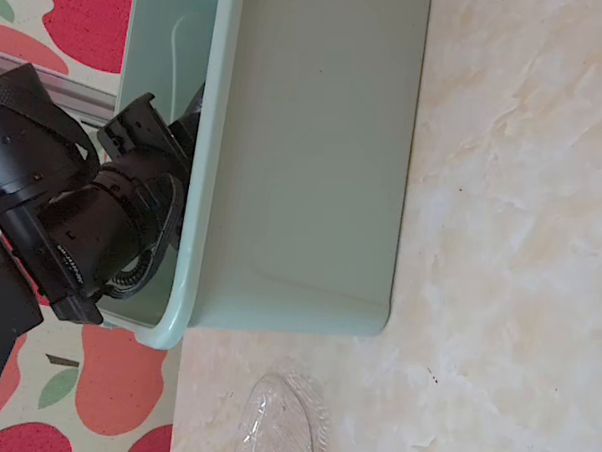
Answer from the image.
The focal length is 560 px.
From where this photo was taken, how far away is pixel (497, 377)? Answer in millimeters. 360 mm
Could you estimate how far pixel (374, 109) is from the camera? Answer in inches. 17.8 in
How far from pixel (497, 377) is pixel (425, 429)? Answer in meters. 0.074 m
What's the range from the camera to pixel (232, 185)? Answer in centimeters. 37.0 cm
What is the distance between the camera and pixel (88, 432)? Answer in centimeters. 80.8 cm
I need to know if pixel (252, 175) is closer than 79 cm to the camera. yes
